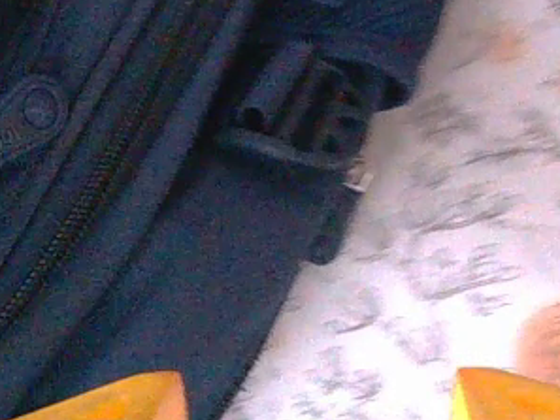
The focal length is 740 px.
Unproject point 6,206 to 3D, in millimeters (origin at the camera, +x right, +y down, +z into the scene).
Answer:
(-55, -1, 152)

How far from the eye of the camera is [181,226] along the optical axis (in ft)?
0.586

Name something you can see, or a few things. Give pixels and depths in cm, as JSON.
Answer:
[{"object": "black buckle", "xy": [302, 106], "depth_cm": 18.4}]

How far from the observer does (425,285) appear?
23.3 cm

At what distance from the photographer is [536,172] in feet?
0.759

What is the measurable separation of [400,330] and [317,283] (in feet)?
0.098

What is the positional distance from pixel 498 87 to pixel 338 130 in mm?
79

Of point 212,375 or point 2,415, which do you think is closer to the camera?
point 2,415

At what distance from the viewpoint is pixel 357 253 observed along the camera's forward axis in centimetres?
23.9

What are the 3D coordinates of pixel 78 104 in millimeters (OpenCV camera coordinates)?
(-43, -23, 158)

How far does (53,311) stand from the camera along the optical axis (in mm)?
161

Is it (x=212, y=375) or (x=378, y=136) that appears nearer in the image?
(x=212, y=375)

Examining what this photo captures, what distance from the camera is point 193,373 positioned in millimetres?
182

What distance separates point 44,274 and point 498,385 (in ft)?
0.341

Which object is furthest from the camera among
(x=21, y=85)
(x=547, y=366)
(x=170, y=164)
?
(x=547, y=366)

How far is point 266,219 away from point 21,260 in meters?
0.060

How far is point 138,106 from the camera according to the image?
167mm

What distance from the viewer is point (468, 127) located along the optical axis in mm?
238
